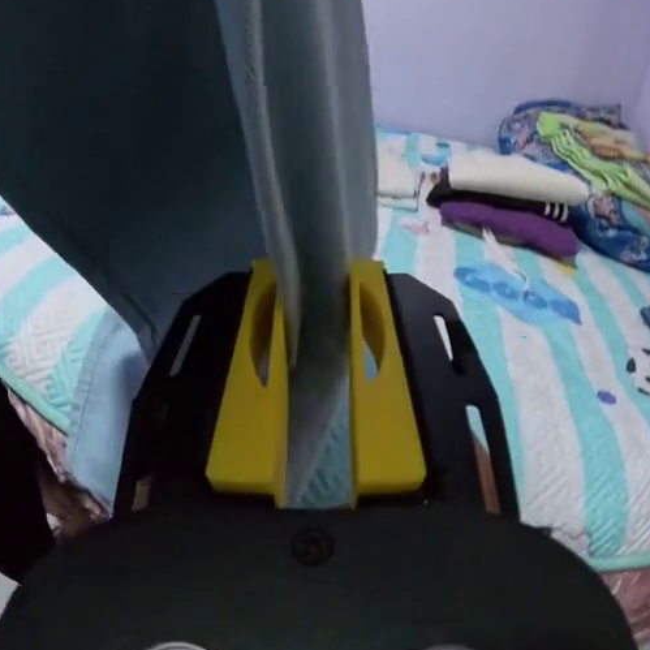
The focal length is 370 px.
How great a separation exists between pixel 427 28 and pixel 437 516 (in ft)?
5.540

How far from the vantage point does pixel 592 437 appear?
1.172 feet

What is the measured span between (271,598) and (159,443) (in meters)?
0.039

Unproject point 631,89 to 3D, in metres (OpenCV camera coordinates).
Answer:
(1.390, -0.985, 1.076)

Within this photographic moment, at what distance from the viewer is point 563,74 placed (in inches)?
44.64

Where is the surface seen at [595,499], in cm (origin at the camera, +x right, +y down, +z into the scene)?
(27.3, 18.9, 30.0)

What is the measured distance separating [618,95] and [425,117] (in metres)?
0.929

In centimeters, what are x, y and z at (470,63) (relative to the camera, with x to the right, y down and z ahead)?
(61.7, -105.9, 120.5)

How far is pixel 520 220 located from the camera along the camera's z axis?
67.1cm

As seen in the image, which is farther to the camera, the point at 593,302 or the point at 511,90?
the point at 511,90

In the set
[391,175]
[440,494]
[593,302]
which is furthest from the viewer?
[391,175]

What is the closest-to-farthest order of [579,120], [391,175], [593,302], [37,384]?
1. [37,384]
2. [593,302]
3. [391,175]
4. [579,120]

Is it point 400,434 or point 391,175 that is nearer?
point 400,434

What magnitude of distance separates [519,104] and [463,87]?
0.861 feet

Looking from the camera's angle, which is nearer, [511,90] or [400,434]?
[400,434]

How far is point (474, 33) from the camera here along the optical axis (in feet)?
3.681

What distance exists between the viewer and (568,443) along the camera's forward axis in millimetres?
350

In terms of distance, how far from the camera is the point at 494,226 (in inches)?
26.46

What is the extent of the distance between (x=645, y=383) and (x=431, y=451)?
59.5 centimetres

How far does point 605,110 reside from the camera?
1131mm

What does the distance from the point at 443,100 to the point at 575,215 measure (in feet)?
2.983

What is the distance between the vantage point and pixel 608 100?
114.0cm

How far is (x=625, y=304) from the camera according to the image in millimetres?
597
